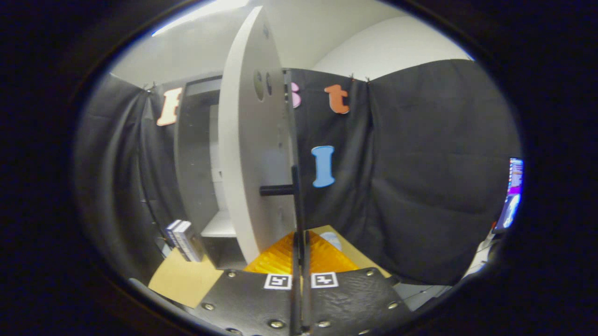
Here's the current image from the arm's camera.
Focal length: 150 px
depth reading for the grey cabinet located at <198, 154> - 517 mm
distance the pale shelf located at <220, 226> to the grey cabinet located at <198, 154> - 338 mm
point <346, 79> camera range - 1007 mm
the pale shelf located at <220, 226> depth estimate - 492 mm
